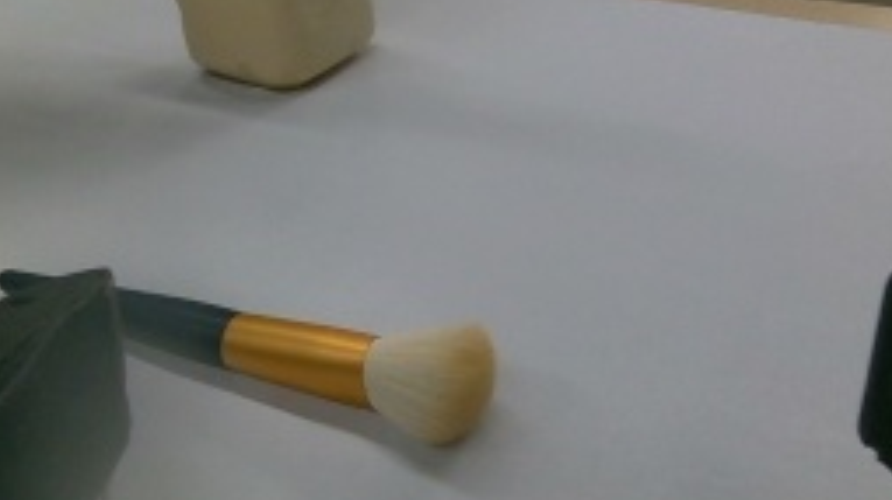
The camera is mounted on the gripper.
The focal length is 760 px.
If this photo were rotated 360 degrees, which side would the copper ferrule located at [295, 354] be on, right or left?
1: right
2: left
2
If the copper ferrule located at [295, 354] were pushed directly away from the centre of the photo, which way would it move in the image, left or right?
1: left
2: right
1
